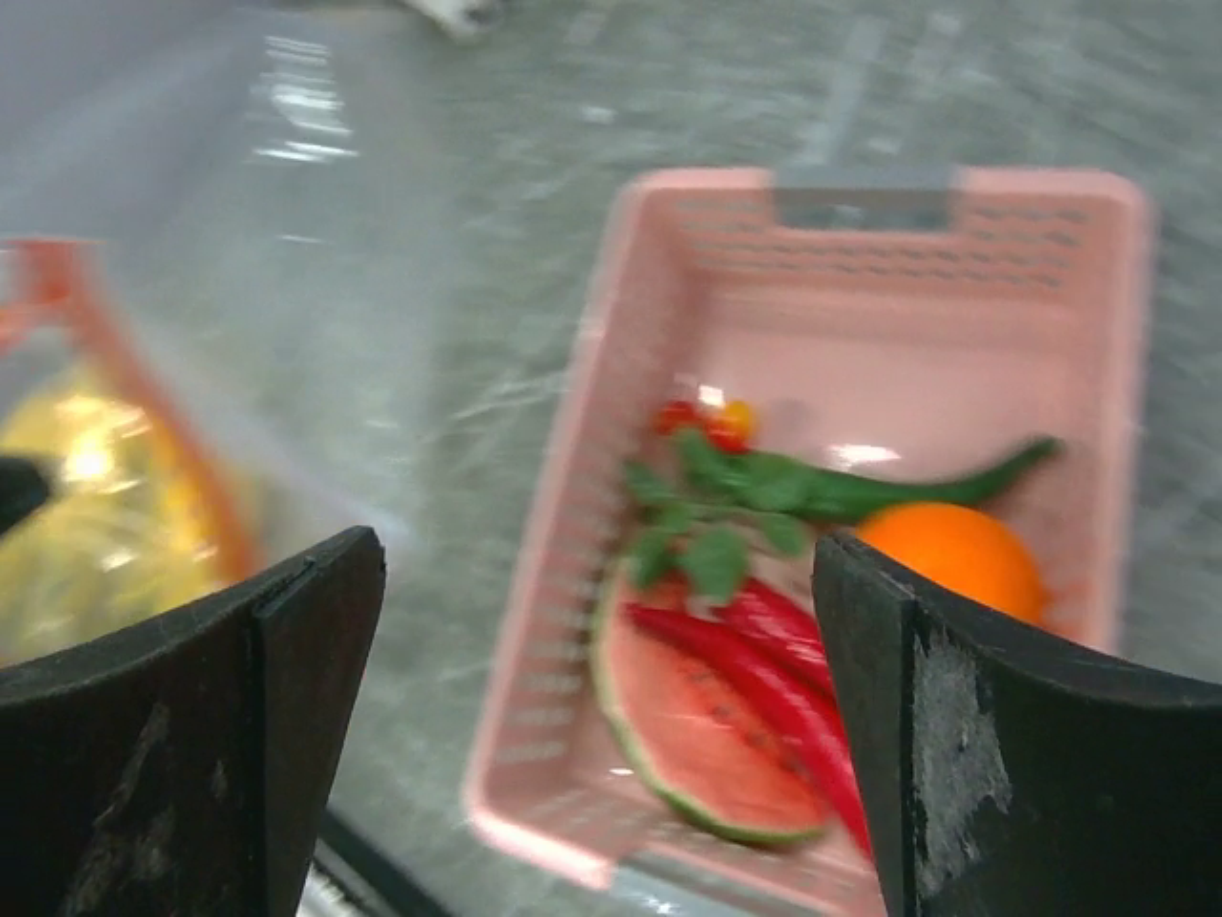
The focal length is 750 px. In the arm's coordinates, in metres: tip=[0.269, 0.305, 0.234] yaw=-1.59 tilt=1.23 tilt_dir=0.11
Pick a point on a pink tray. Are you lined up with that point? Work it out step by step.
Pink tray: pixel (573, 478)
Where the gripper would land, going straight down: (773, 626)
Offset right in the image: about -0.076 m
Offset up in the image: about 0.062 m
Image right, in the arm's axes = (cos(yaw), sin(yaw)) = (cos(-1.59), sin(-1.59)) = (-0.019, -1.000)
Image up, in the arm's axes = (-sin(yaw), cos(yaw)) = (1.000, -0.019)
Move = offset right * image right + offset up * image up = -0.076 * (-0.019, -1.000) + 0.062 * (1.000, -0.019) = (0.063, 0.075) m
Goal = tip + move = (0.269, 0.305) + (0.063, 0.075) = (0.332, 0.380) m
Length of the move = sqrt(0.063^2 + 0.075^2) = 0.098 m
Lined up (within 0.02 m)? 0.098 >= 0.02, so no
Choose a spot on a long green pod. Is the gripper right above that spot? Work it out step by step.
Long green pod: pixel (860, 488)
Where the gripper would land, going straight down: (773, 626)
Offset right in the image: about 0.041 m
Offset up in the image: about 0.058 m
Image right, in the arm's axes = (cos(yaw), sin(yaw)) = (cos(-1.59), sin(-1.59)) = (-0.019, -1.000)
Image up, in the arm's axes = (-sin(yaw), cos(yaw)) = (1.000, -0.019)
Move = offset right * image right + offset up * image up = 0.041 * (-0.019, -1.000) + 0.058 * (1.000, -0.019) = (0.057, -0.042) m
Goal = tip + move = (0.269, 0.305) + (0.057, -0.042) = (0.326, 0.263) m
Length of the move = sqrt(0.057^2 + (-0.042)^2) = 0.071 m
Lined up (within 0.02 m)? 0.071 >= 0.02, so no
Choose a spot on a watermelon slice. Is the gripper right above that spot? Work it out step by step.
Watermelon slice: pixel (688, 736)
Where the gripper would land, going straight down: (773, 626)
Offset right in the image: about -0.039 m
Offset up in the image: about -0.045 m
Image right, in the arm's axes = (cos(yaw), sin(yaw)) = (cos(-1.59), sin(-1.59)) = (-0.019, -1.000)
Image up, in the arm's axes = (-sin(yaw), cos(yaw)) = (1.000, -0.019)
Move = offset right * image right + offset up * image up = -0.039 * (-0.019, -1.000) + (-0.045) * (1.000, -0.019) = (-0.044, 0.040) m
Goal = tip + move = (0.269, 0.305) + (-0.044, 0.040) = (0.225, 0.345) m
Length of the move = sqrt((-0.044)^2 + 0.040^2) = 0.059 m
Lined up (within 0.02 m)? 0.059 >= 0.02, so no
